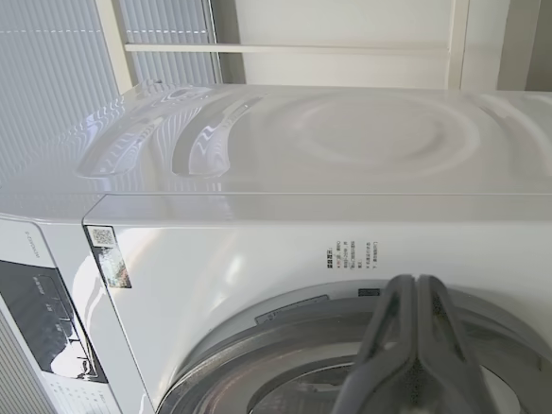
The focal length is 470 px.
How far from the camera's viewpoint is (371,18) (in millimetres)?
1087

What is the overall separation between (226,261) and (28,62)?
3.811 feet

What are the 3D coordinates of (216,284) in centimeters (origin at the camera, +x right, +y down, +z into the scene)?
(-4.7, 6.6, 41.8)

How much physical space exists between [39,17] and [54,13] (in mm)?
39

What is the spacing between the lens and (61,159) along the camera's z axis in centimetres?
51.7

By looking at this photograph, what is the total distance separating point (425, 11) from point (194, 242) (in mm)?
912

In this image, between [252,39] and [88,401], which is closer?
[88,401]

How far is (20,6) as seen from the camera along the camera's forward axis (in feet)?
4.189

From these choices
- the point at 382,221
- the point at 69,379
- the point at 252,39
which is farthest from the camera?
the point at 252,39

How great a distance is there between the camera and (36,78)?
1355mm

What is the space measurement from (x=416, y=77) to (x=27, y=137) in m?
1.053

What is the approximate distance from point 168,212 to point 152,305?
0.289ft

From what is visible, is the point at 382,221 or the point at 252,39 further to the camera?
the point at 252,39

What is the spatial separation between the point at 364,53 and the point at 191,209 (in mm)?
834

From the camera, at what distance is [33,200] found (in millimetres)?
448

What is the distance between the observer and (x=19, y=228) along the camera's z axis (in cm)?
43.4

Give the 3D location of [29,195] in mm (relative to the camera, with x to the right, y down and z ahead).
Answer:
(-203, -10, 456)

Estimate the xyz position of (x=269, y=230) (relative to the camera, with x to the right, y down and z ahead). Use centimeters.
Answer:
(-0.3, 1.9, 38.8)

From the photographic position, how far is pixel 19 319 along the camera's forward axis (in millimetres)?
490

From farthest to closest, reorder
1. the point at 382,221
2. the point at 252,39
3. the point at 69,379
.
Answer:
1. the point at 252,39
2. the point at 69,379
3. the point at 382,221

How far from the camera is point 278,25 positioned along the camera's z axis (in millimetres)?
1143

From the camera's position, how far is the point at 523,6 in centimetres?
95.7
